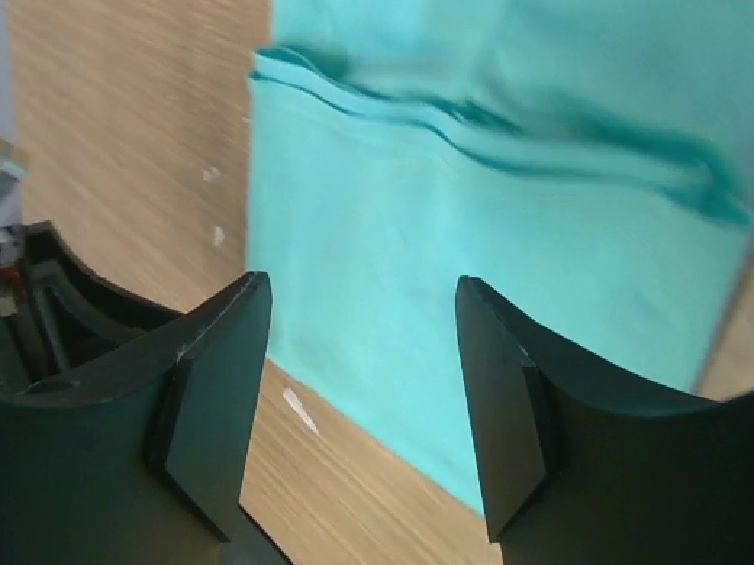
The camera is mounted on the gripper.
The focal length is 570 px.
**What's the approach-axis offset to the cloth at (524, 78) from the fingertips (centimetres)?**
about 9.7 cm

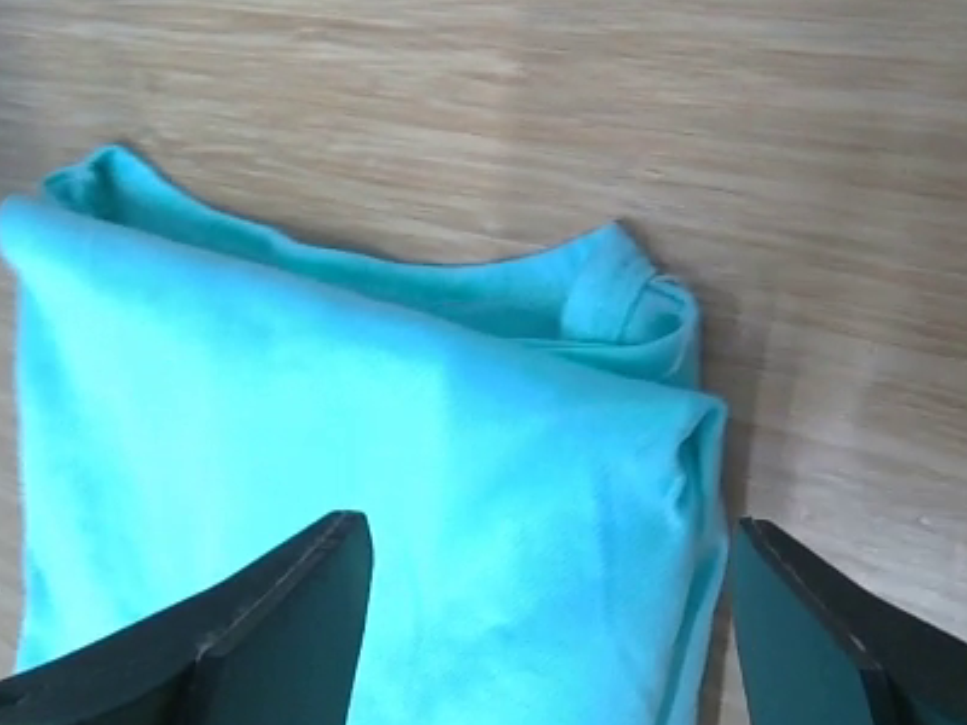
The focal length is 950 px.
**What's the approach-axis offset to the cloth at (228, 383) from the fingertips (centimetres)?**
about 7.6 cm

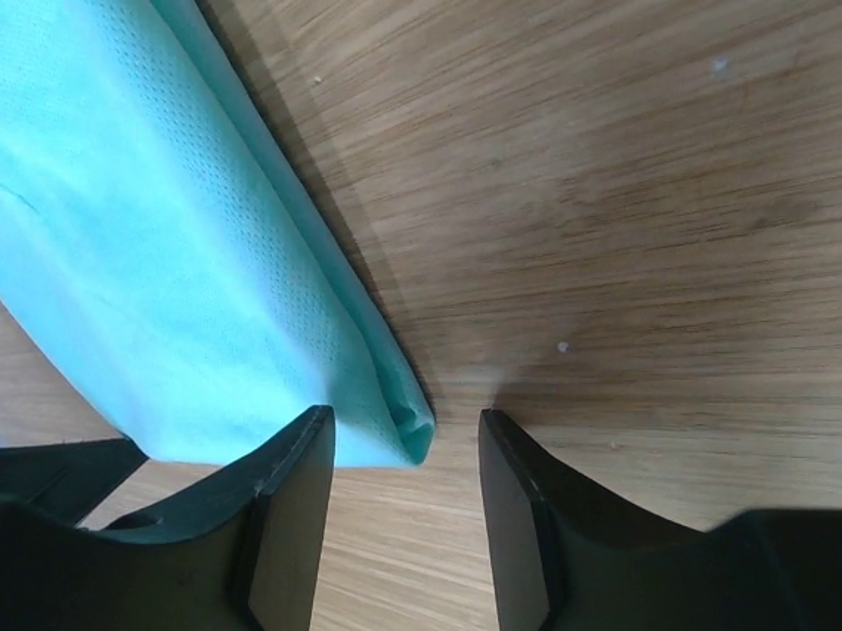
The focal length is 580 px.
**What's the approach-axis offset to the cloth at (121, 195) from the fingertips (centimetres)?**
about 6.3 cm

